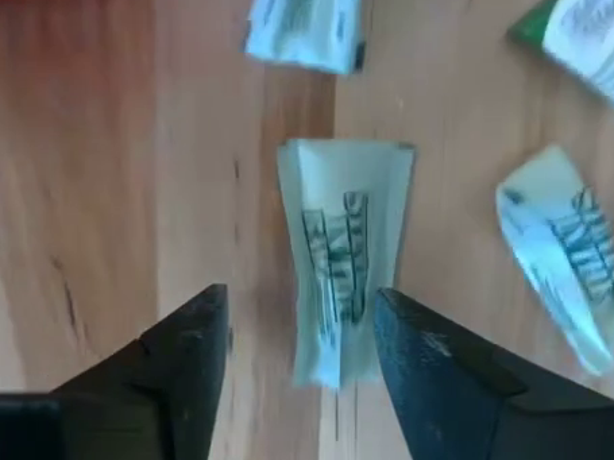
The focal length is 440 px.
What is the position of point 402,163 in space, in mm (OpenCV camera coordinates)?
(23, -16, 112)

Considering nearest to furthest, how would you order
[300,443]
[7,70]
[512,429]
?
[512,429]
[7,70]
[300,443]

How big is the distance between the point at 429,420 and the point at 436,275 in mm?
47

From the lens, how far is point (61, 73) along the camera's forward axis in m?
0.102

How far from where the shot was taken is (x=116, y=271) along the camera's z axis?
0.110m

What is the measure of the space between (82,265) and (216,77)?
0.194 feet

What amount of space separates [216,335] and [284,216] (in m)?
0.039

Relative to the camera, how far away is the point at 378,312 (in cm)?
11.2

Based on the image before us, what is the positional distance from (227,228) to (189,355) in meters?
0.047

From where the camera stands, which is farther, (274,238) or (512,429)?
(274,238)

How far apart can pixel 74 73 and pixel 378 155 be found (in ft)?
0.254

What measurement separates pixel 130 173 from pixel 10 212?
0.033 meters

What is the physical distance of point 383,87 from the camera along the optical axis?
11.3 cm

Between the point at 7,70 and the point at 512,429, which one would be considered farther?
the point at 7,70

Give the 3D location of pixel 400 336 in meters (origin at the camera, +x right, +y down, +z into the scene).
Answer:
(0.019, 0.023, 0.094)

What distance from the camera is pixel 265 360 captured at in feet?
0.388

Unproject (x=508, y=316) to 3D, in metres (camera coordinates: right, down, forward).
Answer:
(0.055, 0.024, 0.125)

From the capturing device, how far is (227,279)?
4.50 inches

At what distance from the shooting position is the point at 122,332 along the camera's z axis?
11.2 cm

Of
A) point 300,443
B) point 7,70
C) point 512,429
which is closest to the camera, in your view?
point 512,429

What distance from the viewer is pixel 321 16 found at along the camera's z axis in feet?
0.341

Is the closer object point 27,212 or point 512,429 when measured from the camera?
point 512,429

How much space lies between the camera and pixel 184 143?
0.356ft
